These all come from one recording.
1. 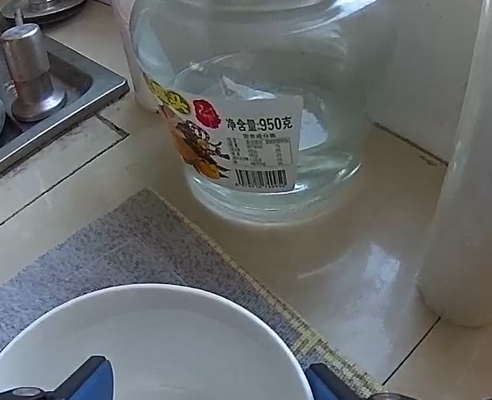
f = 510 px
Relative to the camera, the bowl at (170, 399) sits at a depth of 6.0 in.
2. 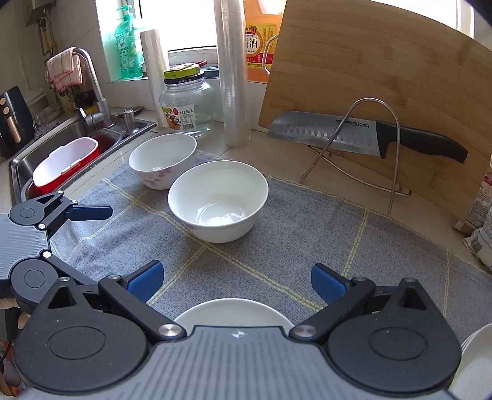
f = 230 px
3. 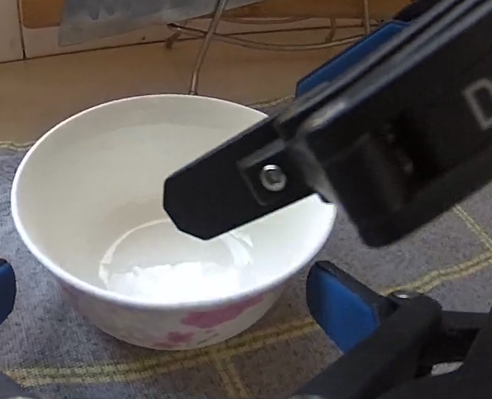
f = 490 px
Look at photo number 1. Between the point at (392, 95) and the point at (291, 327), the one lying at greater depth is the point at (392, 95).
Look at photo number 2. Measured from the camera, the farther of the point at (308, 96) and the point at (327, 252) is the point at (308, 96).
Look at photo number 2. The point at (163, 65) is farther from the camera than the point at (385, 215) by 5.4 in.
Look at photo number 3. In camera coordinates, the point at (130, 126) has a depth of 7.7 in.
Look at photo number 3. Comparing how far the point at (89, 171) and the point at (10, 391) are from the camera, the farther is the point at (89, 171).
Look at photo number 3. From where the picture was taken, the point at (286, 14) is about 11.9 in away.
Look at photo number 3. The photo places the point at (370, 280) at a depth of 8.1 in.
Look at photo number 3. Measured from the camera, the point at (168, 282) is 7.3 in away.
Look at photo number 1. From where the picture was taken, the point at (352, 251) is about 9.1 in away.
